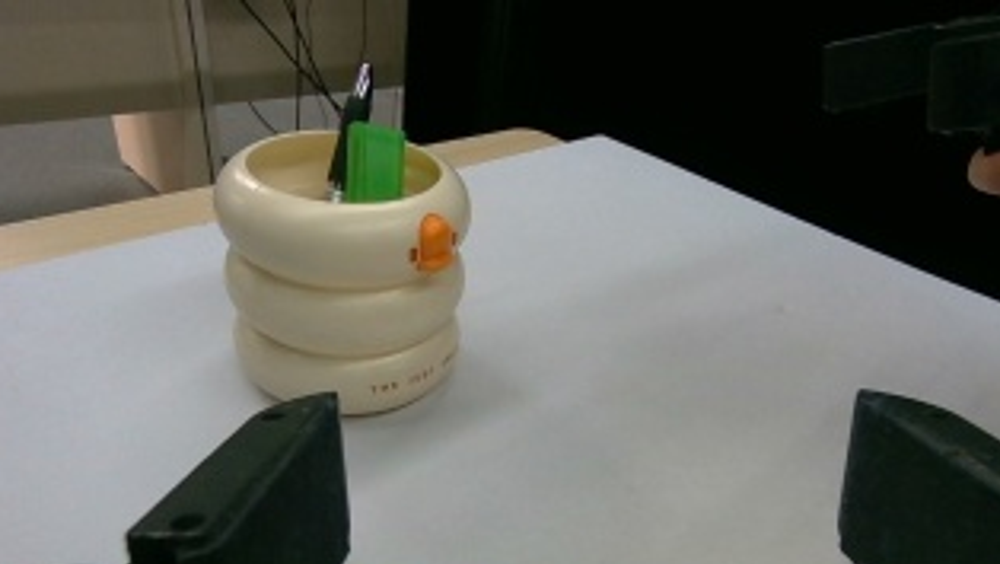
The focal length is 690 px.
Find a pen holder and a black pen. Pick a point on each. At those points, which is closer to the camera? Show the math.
Pen holder: pixel (345, 278), depth: about 26.2 cm
Black pen: pixel (355, 113), depth: about 30.1 cm
Depths: 26.2 < 30.1
Closer: pen holder
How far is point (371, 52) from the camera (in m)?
1.741
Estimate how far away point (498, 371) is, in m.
0.352
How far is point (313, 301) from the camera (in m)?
0.269
